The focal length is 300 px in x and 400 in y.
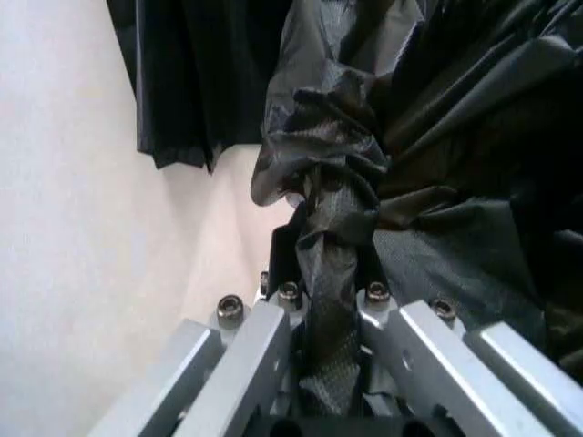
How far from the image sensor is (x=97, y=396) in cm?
37.9

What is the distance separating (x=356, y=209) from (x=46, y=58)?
352 mm

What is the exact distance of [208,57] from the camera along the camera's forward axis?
30.0 cm

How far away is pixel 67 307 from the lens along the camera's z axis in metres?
0.351

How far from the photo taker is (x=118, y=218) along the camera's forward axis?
13.59 inches

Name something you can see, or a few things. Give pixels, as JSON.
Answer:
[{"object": "black film", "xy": [332, 247]}]

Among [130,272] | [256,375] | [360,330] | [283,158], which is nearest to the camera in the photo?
[256,375]

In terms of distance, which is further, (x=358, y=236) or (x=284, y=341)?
(x=358, y=236)

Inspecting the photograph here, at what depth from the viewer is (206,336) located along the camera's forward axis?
0.079 m

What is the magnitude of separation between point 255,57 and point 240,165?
0.100 meters

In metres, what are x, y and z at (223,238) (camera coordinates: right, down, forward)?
(-0.086, 0.019, 0.385)

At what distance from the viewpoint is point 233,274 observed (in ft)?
1.302

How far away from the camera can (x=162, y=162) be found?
0.326 m

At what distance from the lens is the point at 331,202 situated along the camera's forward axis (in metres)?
0.109

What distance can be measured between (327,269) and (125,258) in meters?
0.334

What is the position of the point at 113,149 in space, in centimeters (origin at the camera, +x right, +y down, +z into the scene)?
(-19.8, -5.9, 32.9)

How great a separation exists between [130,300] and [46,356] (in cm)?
10.8
